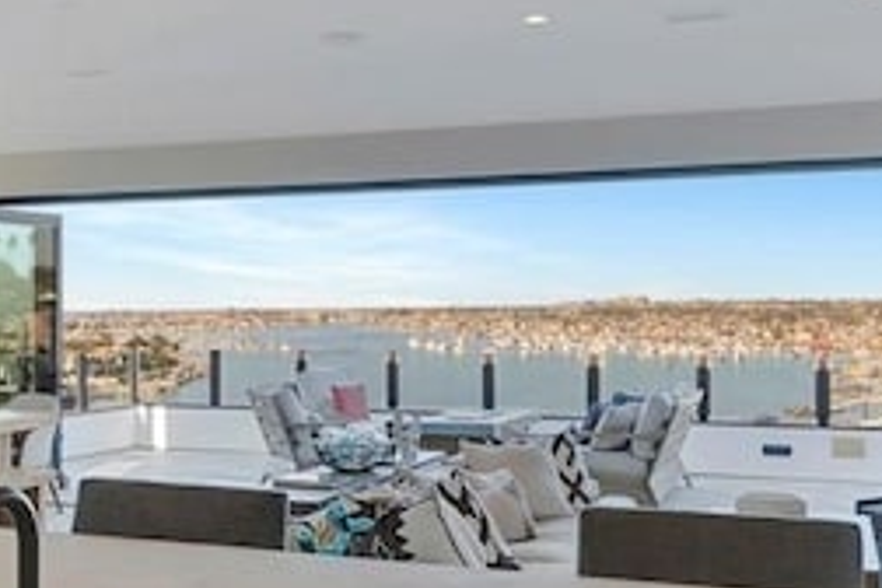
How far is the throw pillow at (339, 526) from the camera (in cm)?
325.2
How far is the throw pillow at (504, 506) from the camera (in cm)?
476.6
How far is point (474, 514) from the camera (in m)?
3.512
